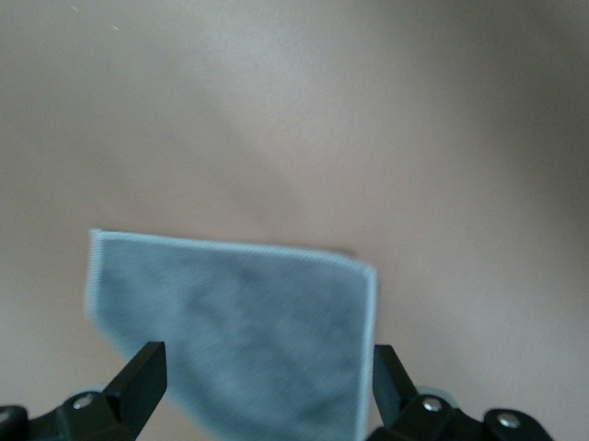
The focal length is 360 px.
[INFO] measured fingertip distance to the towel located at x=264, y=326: 13 centimetres
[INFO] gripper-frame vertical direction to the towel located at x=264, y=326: down
